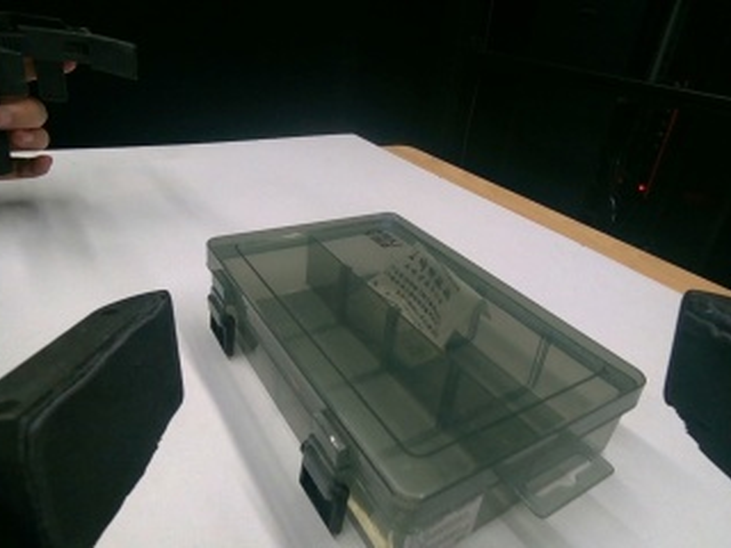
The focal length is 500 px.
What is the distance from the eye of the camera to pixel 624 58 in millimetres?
1686

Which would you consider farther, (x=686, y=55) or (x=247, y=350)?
(x=686, y=55)

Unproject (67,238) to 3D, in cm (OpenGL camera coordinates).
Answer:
(-21.8, 2.6, -36.7)

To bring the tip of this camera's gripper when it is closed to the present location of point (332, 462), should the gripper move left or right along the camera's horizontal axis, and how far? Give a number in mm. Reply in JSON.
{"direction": "left", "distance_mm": 23}

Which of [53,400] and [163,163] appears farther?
[163,163]

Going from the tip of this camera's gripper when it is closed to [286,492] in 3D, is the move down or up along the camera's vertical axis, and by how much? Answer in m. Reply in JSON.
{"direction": "down", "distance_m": 0.082}

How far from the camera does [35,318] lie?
28.2 centimetres

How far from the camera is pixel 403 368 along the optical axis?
256 mm

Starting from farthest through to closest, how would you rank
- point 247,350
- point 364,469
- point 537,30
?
point 537,30
point 247,350
point 364,469

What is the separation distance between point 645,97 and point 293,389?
1.186m

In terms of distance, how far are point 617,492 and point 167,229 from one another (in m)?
0.350

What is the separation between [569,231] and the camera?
20.70 inches

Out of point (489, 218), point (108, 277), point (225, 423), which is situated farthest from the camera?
point (489, 218)

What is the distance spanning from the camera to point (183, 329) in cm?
28.6

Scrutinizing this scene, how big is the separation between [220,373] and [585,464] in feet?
0.574

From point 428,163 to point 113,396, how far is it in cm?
67.0

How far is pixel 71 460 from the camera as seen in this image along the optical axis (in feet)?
0.196

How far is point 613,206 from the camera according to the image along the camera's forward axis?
1.780 m

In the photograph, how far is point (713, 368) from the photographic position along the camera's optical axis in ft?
0.248

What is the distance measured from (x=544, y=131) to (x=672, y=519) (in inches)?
68.65

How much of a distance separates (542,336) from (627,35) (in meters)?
1.831

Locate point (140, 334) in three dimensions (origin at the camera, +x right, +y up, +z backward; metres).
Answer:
(-0.034, -0.009, -0.075)

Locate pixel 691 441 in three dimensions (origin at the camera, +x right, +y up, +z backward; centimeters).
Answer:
(16.5, -8.5, -24.6)

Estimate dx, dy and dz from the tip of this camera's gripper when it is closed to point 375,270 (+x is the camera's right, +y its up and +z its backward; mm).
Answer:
(-4, 9, -221)

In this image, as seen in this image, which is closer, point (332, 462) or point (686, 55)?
point (332, 462)

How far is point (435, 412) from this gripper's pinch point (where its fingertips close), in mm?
142

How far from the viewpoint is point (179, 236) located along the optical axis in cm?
38.8
